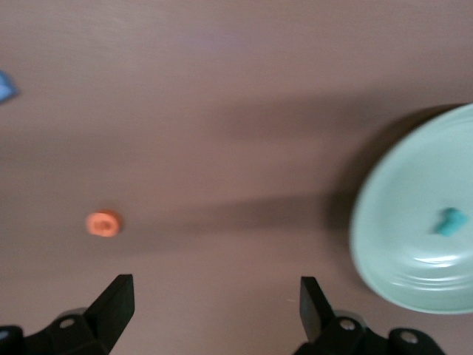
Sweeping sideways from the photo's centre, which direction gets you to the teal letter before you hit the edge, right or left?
Right.

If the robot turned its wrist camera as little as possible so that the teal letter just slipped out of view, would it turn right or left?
Left.

